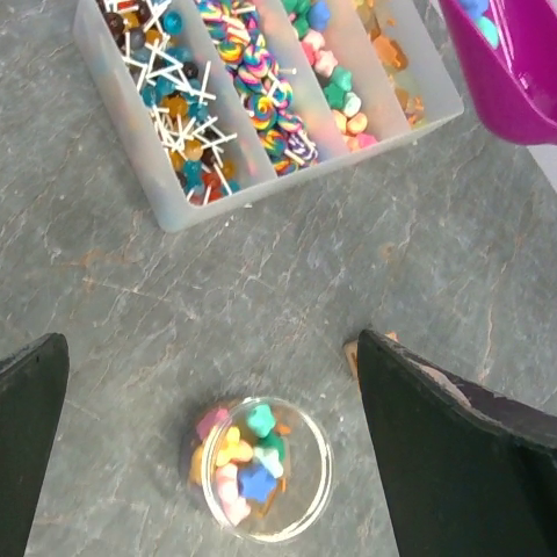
Operator: if the hand moves 300 millimetres straight ahead, does it still fall short of the scoop at (542,89)
Answer in JSON.
Robot: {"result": false}
Operator: Do you need to move left to be aligned with the scoop at (542,89)? Answer in JSON.
Robot: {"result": false}
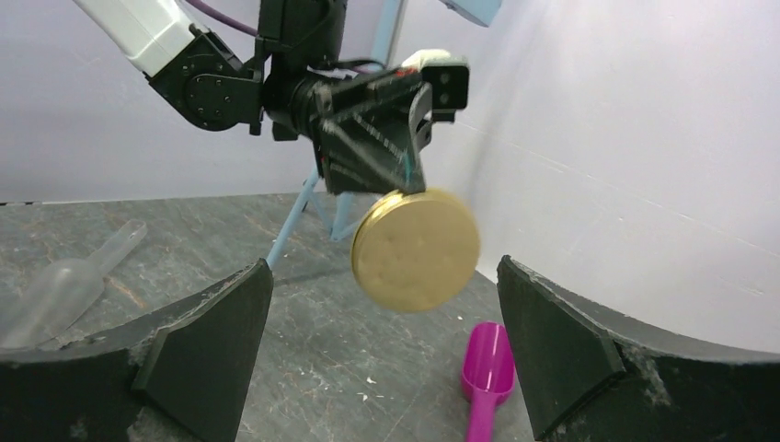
Operator: if the hand moves 30 millimetres straight ahead, does it still fall short of the gold lid at (415,243)
Answer in JSON.
Robot: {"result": true}
Operator: Do you need to move left to be aligned with the gold lid at (415,243)? Answer in JSON.
Robot: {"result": false}
